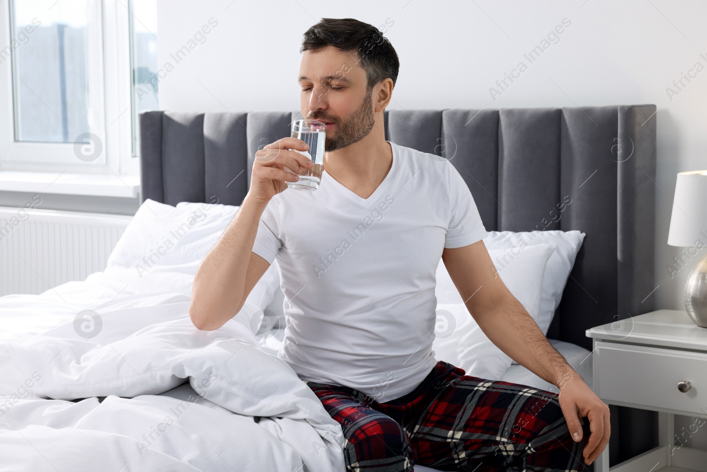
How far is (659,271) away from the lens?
6.43ft

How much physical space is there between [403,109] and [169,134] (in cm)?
101

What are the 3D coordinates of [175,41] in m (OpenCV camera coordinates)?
(-0.75, -0.82, 2.89)

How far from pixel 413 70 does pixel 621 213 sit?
2.81ft

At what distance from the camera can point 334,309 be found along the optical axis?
1303 mm

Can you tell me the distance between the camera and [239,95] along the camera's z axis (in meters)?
2.72

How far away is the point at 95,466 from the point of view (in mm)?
923

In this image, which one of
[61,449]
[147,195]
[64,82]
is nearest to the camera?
[61,449]

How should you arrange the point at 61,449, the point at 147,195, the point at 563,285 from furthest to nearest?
the point at 147,195, the point at 563,285, the point at 61,449

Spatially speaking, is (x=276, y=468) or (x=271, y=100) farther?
(x=271, y=100)

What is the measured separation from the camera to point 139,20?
10.6 feet

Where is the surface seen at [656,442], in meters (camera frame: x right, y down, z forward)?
(0.89, 0.61, 2.01)

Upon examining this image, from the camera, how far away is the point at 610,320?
193 centimetres

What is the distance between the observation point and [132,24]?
3258mm

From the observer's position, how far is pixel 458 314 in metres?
1.80

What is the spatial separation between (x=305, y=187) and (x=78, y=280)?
2300mm

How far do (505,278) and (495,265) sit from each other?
0.16ft

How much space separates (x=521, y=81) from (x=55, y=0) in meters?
2.51

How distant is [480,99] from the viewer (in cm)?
220

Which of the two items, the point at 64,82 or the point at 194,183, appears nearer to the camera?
the point at 194,183

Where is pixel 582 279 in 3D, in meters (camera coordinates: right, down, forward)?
(0.66, 0.13, 1.98)

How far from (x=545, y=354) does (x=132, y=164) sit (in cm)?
256

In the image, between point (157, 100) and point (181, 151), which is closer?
point (181, 151)
